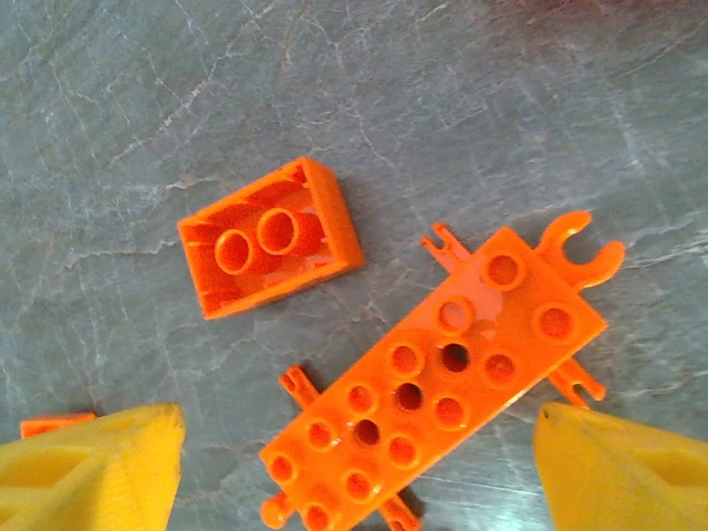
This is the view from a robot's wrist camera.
- camera range to the table located at (x=531, y=90): 11.7cm
- depth reading for the small orange brick located at (x=271, y=249): 12.2cm
- camera-nearest of the spot at (x=245, y=250) and the spot at (x=444, y=326): the spot at (x=444, y=326)
- the spot at (x=501, y=31) vs the spot at (x=19, y=258) nearer: the spot at (x=501, y=31)
- distance from camera to the spot at (x=176, y=475): 9.1cm
- estimated depth of the flat orange plate located at (x=437, y=404): 10.6cm
- the spot at (x=97, y=496) camera distance: 6.4cm
